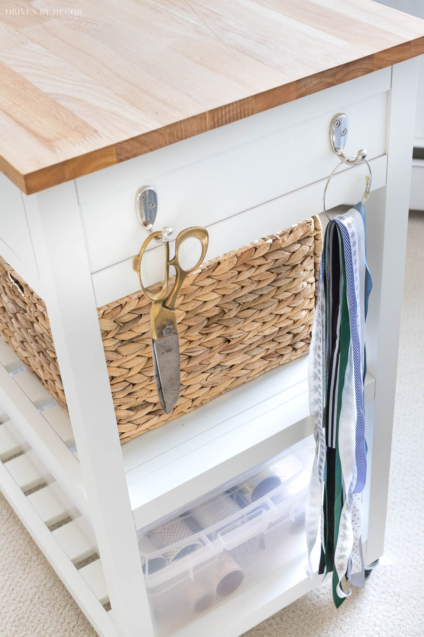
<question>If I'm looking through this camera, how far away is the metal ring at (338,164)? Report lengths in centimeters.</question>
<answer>The camera is 136.9 cm from the metal ring at (338,164).</answer>
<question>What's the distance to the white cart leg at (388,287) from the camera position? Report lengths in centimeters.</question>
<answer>The depth is 153.1 cm.</answer>
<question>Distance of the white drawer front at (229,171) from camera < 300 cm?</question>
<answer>yes</answer>
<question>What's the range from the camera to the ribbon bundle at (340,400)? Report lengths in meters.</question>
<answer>The ribbon bundle at (340,400) sits about 1.476 m away.</answer>
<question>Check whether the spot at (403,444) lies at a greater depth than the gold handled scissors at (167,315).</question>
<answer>yes</answer>
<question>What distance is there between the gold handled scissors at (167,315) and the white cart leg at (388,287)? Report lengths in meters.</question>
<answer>Best guess: 0.394 m.</answer>
